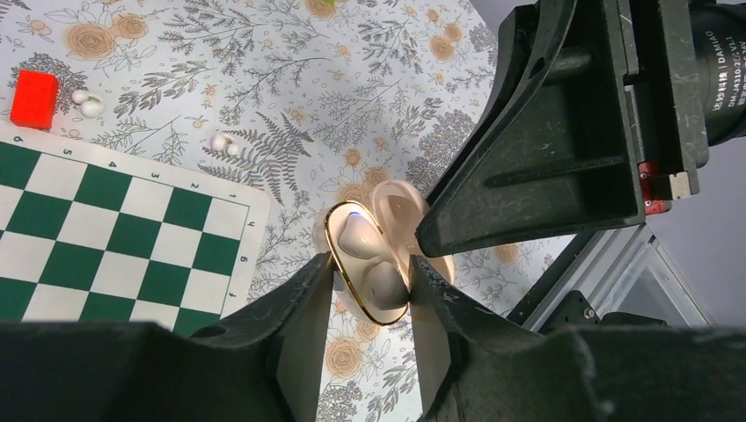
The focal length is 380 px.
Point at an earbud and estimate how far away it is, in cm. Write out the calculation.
Pixel: (361, 242)
Edges: (344, 224), (376, 256)
Span in pixels = √((376 − 344)² + (256 − 224)²) = 45 px
Real span ≈ 1.7 cm
Depth = focal length × real span / span in pixels = 380 × 1.7 / 45 = 14.4 cm
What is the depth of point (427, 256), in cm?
14.5
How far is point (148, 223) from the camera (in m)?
0.36
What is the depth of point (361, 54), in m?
0.50
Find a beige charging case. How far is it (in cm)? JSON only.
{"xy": [395, 214], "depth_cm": 15.5}
